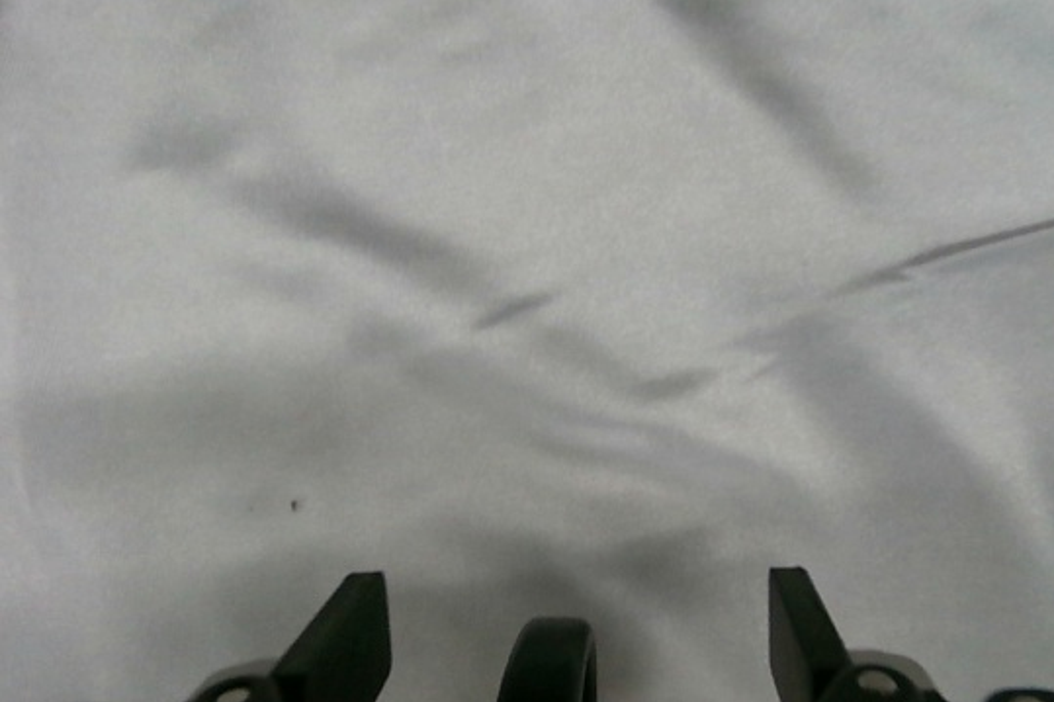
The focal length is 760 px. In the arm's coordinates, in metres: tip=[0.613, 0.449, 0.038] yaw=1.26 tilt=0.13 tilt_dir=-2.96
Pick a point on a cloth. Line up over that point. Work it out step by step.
Cloth: pixel (601, 231)
Going straight down, the gripper lands at: (596, 538)
Error right in the picture ≈ 0.002 m
Error up in the picture ≈ 0.082 m
Picture right, in the arm's axes = (cos(yaw), sin(yaw)) = (cos(1.26), sin(1.26)) = (0.306, 0.952)
Picture up, in the arm's axes = (-sin(yaw), cos(yaw)) = (-0.952, 0.306)
Move = error right * picture right + error up * picture up = 0.002 * (0.306, 0.952) + 0.082 * (-0.952, 0.306) = (-0.077, 0.027) m
Goal = tip + move = (0.613, 0.449) + (-0.077, 0.027) = (0.536, 0.476) m
Length of the move = sqrt((-0.077)^2 + 0.027^2) = 0.082 m
Lined up before moving (within 0.02 m)? 0.082 >= 0.02, so no
